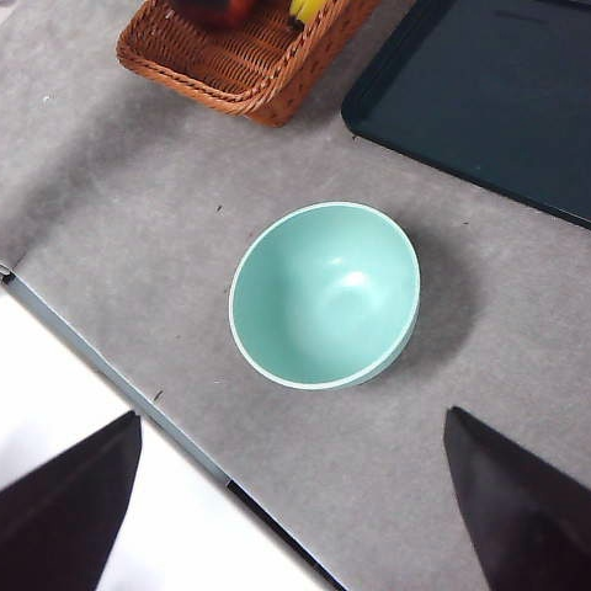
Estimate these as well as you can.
- Toward which side of the frame must the dark tray located at (528,100) be moved to get to the mint bowl located at (326,296)? Say left or right.
- Left
- Does moving the gripper forward 20 centimeters result in the fingertips stopping short of the mint bowl located at (326,296)? (Y/N)
- Y
- Using the dark tray located at (528,100) as the anchor, which vertical direction in the image is the mint bowl located at (326,296)? Answer up or down.
- Down
- do the fingertips overshoot the dark tray located at (528,100) when the gripper goes 17 centimeters forward? (Y/N)
- N
